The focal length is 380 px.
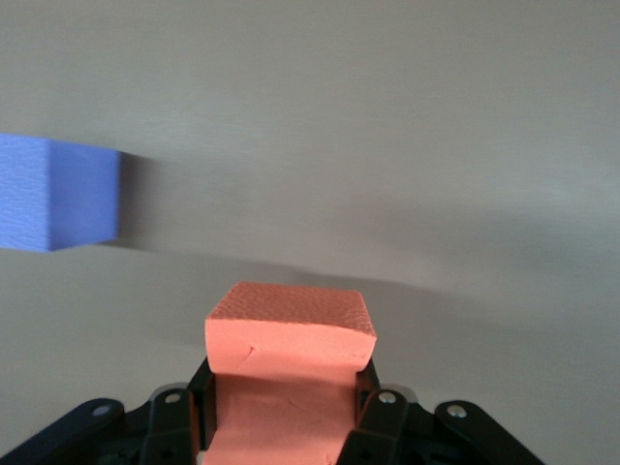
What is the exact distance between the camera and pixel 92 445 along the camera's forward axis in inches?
3.83

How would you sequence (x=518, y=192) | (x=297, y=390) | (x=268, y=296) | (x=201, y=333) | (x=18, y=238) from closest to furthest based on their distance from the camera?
(x=297, y=390) < (x=268, y=296) < (x=18, y=238) < (x=518, y=192) < (x=201, y=333)

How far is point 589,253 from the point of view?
0.728 feet

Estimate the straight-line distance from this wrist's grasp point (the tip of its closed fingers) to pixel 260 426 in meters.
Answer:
0.030

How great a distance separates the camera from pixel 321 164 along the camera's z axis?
0.232 metres

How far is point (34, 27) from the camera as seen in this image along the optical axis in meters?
0.239

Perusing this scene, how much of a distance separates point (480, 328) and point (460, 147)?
113 mm

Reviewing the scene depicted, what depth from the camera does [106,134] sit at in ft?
0.798

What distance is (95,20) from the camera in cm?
23.4

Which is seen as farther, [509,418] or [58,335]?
[58,335]

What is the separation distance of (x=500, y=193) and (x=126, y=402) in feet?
0.953

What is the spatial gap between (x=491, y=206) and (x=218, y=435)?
7.48 inches

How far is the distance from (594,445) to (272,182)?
0.263 metres

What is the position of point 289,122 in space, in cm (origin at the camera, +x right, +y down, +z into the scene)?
(-1.5, -7.0, 23.0)

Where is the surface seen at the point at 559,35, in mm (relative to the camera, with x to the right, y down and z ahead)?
(138, -112, 208)

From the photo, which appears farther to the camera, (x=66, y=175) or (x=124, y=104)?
(x=124, y=104)

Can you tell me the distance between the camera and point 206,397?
12.5 cm

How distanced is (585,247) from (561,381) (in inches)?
3.37

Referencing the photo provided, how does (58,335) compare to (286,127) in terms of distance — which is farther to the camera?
(58,335)

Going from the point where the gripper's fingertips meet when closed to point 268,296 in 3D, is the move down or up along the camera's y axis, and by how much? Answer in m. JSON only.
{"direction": "up", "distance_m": 0.037}

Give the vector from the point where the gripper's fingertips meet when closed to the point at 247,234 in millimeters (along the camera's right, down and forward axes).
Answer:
(-32, -63, 79)

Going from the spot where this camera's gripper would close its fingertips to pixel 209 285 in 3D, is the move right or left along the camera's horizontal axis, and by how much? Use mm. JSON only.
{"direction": "left", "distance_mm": 59}

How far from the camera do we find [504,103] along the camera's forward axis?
0.708 feet

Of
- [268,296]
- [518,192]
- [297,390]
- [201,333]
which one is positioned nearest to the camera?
[297,390]

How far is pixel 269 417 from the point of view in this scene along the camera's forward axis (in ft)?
0.447

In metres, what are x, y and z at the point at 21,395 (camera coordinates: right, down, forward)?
(-0.217, 0.119, 0.278)

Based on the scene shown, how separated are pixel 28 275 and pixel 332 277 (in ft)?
0.707
